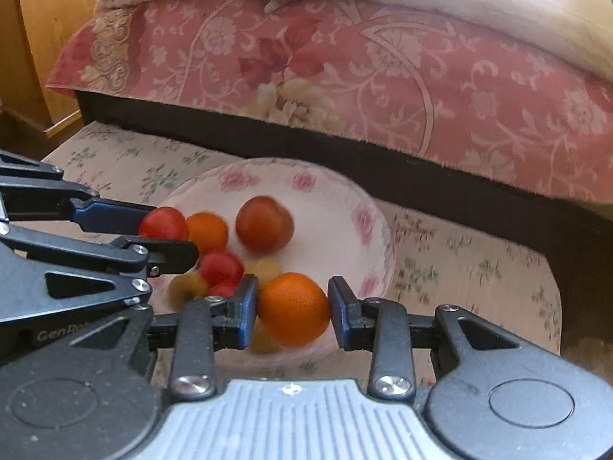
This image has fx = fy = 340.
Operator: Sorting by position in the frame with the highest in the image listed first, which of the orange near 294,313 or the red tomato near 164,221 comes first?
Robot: the red tomato
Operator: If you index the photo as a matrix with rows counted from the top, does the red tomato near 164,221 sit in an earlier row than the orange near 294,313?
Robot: yes
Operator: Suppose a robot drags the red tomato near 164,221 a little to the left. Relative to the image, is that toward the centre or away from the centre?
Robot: away from the centre
